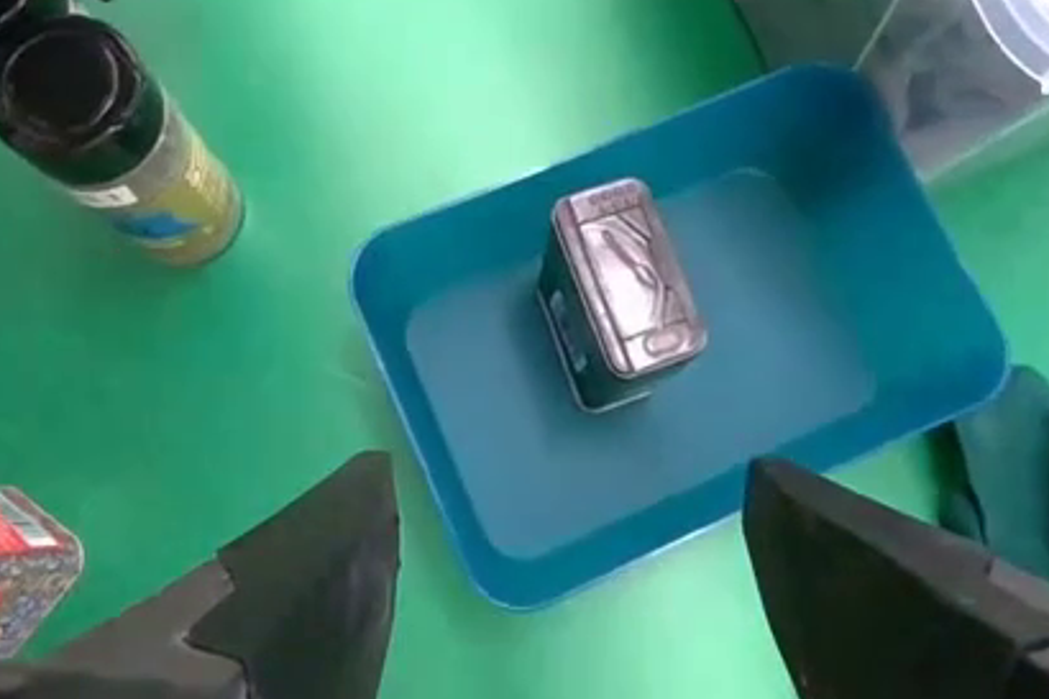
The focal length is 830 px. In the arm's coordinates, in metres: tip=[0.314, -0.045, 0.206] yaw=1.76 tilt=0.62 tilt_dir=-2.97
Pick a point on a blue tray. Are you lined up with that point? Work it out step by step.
Blue tray: at (873, 341)
Going straight down, the gripper lands at: (522, 533)
Offset right in the picture ~ 0.136 m
Offset up in the picture ~ 0.072 m
Picture right, in the arm's axes = (cos(yaw), sin(yaw)) = (cos(1.76), sin(1.76)) = (-0.188, 0.982)
Picture up, in the arm's axes = (-sin(yaw), cos(yaw)) = (-0.982, -0.188)
Move = offset right * picture right + offset up * picture up = 0.136 * (-0.188, 0.982) + 0.072 * (-0.982, -0.188) = (-0.096, 0.120) m
New position = tip + move = (0.314, -0.045) + (-0.096, 0.120) = (0.218, 0.075) m
Length of the move = sqrt((-0.096)**2 + 0.120**2) = 0.154 m
Lined up (within 0.02 m)? 0.154 >= 0.02, so no
